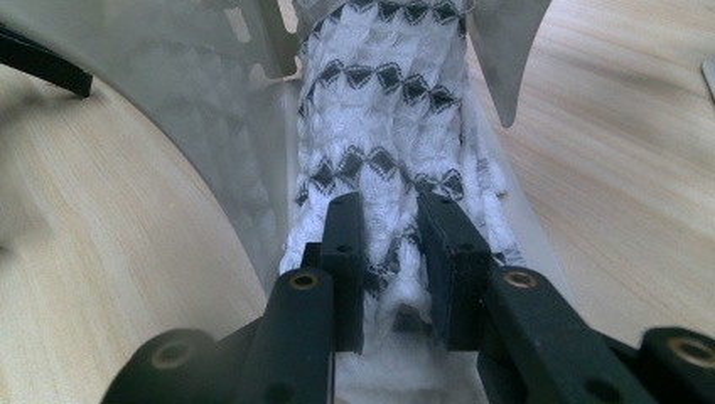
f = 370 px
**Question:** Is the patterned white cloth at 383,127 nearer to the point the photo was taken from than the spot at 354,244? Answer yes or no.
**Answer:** no

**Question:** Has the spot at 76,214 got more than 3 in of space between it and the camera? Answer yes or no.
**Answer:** yes

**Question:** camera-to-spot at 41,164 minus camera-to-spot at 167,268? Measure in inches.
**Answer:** 1.7

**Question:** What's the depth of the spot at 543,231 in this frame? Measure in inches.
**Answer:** 4.8

